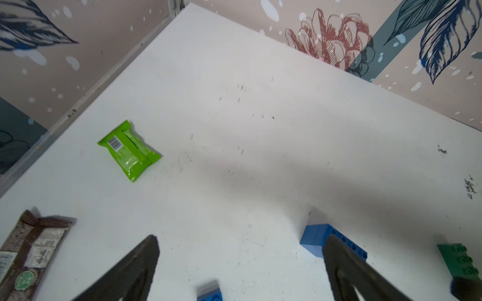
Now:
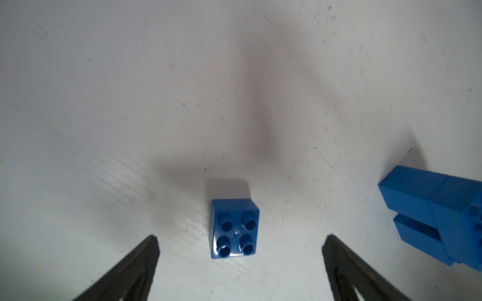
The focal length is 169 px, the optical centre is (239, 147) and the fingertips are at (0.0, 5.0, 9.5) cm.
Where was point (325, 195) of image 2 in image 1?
[266, 265]
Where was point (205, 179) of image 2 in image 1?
[190, 286]
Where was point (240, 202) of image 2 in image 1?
[213, 292]
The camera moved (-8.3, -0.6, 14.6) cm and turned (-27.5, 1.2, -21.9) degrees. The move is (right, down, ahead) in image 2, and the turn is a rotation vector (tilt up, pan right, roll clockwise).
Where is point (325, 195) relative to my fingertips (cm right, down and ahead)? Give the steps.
In image 1: (266, 265)
Lens distortion: small
Corrected for the turn = (266, 265) rotated by (27.5, -1.2, 21.9) degrees = (234, 171)
Parallax in x = 234 - 325 = -91 px
Pixels from centre = 234 - 239 = -5 px
Depth = (focal length * move right - pixels from centre * move ahead) / parallax = (169 * (-8.3) - (-5) * 14.6) / (-91) = (-1402.7 - (-73)) / (-91) = -1329.7 / (-91) = 14.6 cm
Right of the camera: about 7.4 cm
Down from the camera: about 3.9 cm
Offset = (right, down, depth) - fingertips = (7.4, 3.9, 14.6) - (0.0, 5.0, 9.5) = (7.4, -1.1, 5.1) cm
Would closing now pinch that exact spot? no
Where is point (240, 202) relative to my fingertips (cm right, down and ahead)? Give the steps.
In image 1: (213, 292)
Lens distortion: small
Corrected for the turn = (213, 292) rotated by (27.5, -1.2, 21.9) degrees = (187, 173)
Parallax in x = 187 - 240 = -53 px
Pixels from centre = 187 - 239 = -52 px
Depth = (focal length * move right - pixels from centre * move ahead) / parallax = (169 * (-8.3) - (-52) * 14.6) / (-53) = (-1402.7 - (-759.2)) / (-53) = -643.5 / (-53) = 12.1 cm
Right of the camera: about 0.0 cm
Down from the camera: about 3.7 cm
Offset = (right, down, depth) - fingertips = (0.0, 3.7, 12.1) - (0.0, 5.0, 9.5) = (0.0, -1.3, 2.6) cm
Would closing now pinch that exact spot? no
